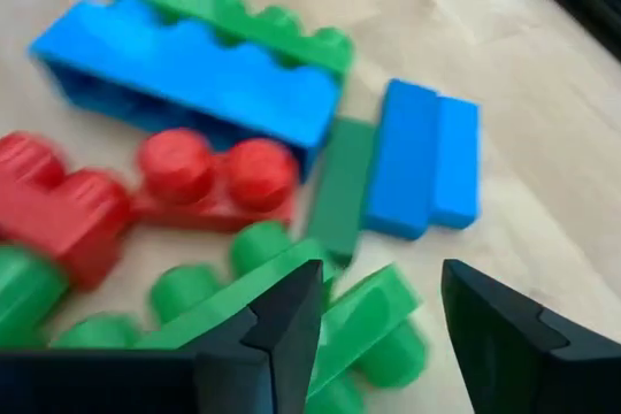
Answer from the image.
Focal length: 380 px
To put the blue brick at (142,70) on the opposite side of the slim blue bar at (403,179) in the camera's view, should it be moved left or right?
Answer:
right
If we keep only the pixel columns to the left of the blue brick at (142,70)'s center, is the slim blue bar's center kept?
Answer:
no
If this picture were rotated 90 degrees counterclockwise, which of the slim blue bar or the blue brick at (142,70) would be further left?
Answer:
the blue brick
